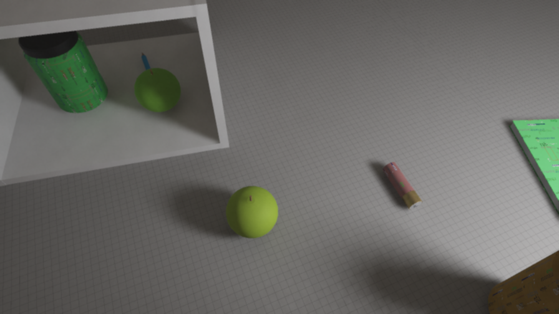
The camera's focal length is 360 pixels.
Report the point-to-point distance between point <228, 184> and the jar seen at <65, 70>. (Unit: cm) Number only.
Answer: 28.1
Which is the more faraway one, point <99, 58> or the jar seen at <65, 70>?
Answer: point <99, 58>
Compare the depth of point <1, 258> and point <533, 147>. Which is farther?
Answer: point <533, 147>
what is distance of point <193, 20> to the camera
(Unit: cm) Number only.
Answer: 75.2
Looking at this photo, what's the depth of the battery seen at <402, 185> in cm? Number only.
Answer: 50.4
